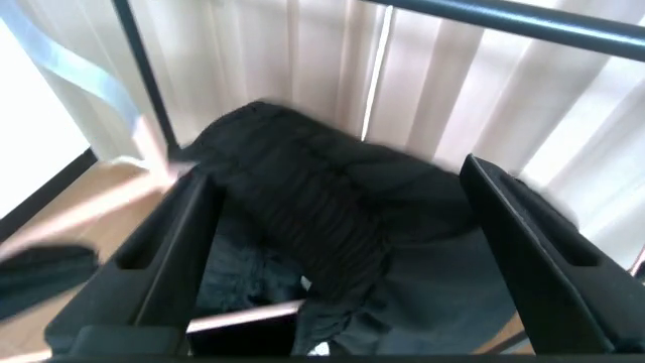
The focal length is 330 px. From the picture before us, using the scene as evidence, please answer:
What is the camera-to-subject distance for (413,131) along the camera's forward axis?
812 mm

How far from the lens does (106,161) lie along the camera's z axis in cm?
155.1

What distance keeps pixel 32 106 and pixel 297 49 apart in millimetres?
1205

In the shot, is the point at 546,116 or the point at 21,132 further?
the point at 21,132

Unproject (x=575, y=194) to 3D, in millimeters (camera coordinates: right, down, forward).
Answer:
(618, 32, 766)

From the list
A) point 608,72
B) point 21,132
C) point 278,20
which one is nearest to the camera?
point 608,72

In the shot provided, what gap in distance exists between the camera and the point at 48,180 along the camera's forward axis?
55.94 inches

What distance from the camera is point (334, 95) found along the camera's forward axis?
2.710 ft

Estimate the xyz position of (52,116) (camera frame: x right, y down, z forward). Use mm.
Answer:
(-1125, -273, 1358)

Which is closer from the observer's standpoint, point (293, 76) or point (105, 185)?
point (293, 76)

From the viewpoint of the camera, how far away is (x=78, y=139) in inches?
59.98

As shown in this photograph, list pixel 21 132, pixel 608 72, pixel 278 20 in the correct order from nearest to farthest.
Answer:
1. pixel 608 72
2. pixel 278 20
3. pixel 21 132

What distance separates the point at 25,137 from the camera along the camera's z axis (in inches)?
50.76

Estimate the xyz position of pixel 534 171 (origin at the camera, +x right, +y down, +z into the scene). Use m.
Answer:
(0.516, -0.021, 0.765)

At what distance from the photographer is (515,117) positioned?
0.68 m

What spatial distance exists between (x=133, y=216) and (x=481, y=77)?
4.618 ft

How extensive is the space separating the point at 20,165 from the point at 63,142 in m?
0.21

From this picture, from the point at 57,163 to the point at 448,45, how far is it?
1.68 metres

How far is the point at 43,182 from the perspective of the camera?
1.40 metres

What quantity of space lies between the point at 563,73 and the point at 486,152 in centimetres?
23.7

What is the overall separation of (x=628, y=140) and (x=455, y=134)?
32.0cm

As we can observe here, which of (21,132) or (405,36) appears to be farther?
(21,132)

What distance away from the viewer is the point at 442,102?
72.3cm
